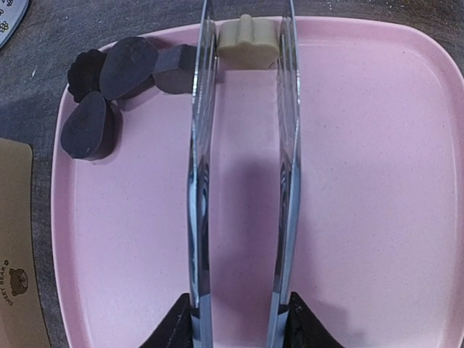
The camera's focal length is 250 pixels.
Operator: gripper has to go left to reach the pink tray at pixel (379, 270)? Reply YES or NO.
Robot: NO
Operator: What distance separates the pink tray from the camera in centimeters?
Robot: Approx. 9.3cm
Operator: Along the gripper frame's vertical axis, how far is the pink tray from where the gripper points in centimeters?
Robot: 0.9cm up
